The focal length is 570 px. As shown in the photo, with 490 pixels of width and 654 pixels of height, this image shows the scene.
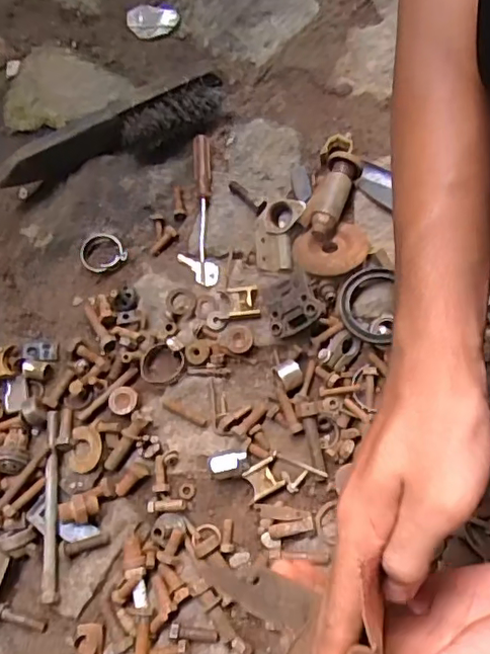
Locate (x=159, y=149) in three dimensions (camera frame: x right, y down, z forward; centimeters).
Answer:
(-8.1, -17.3, 58.5)

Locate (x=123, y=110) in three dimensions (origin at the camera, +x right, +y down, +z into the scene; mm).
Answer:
(-113, -204, 571)

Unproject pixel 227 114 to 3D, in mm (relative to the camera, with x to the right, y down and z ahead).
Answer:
(-15, -216, 604)

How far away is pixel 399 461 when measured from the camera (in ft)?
0.735

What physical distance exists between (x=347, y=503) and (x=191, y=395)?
0.998 ft

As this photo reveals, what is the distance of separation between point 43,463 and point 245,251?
10.28 inches

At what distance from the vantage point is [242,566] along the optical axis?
18.71 inches

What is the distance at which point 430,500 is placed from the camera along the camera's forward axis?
0.710 ft

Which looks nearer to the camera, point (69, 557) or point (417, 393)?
point (417, 393)

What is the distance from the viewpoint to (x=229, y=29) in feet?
2.054

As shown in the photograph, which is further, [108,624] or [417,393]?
[108,624]

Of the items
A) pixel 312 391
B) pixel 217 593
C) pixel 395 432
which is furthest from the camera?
pixel 312 391

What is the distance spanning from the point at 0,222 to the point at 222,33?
0.988ft

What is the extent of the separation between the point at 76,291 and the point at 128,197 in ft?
0.336

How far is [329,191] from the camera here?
54.1 centimetres

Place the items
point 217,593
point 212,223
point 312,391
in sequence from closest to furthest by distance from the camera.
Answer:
point 217,593
point 312,391
point 212,223

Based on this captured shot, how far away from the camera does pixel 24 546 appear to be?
0.483 meters

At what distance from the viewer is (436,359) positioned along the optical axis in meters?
0.236

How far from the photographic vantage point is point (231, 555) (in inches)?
18.66

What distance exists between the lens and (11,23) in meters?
0.661

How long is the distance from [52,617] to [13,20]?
60.1cm

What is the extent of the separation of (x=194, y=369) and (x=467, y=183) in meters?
0.331

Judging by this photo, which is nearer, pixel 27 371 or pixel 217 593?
pixel 217 593
